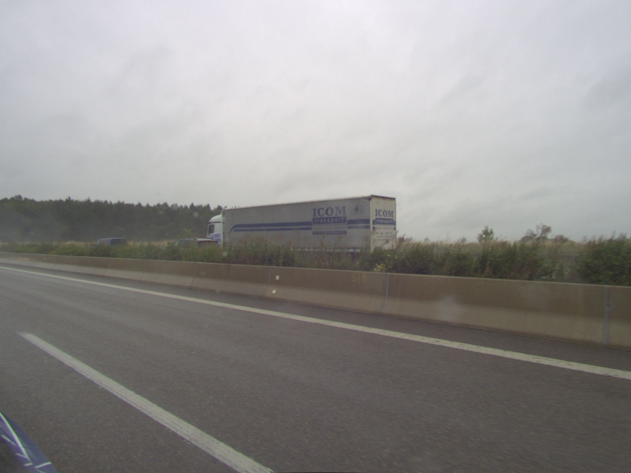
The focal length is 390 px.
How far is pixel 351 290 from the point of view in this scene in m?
8.22

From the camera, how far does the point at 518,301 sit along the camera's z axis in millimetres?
6059

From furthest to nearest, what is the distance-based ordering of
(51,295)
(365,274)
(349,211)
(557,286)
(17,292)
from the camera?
(349,211) > (17,292) > (51,295) > (365,274) > (557,286)

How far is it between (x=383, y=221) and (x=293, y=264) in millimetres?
11441

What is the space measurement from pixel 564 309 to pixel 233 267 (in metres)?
8.02

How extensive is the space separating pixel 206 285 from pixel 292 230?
13987 millimetres

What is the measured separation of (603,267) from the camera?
5.80m

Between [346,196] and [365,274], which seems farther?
[346,196]

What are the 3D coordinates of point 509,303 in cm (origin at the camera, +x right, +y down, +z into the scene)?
(303, 101, 608)

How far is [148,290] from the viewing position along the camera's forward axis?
1192 cm

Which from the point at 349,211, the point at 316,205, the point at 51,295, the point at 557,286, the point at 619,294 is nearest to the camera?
the point at 619,294

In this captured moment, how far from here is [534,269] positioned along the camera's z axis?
6.50m

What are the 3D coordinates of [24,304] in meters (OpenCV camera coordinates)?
(-6.98, 1.58, 9.60)

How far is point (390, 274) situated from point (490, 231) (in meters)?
27.9

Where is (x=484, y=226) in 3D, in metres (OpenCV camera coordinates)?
(14.24, -0.80, 32.77)

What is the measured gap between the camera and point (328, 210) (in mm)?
23318

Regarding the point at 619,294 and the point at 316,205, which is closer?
the point at 619,294

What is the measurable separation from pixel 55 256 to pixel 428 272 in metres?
22.3

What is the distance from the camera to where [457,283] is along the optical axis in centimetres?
668

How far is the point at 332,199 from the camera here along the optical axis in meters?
23.1

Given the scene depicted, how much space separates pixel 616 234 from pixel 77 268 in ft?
69.6

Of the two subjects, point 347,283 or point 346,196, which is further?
point 346,196

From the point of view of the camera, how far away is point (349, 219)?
22.3 m
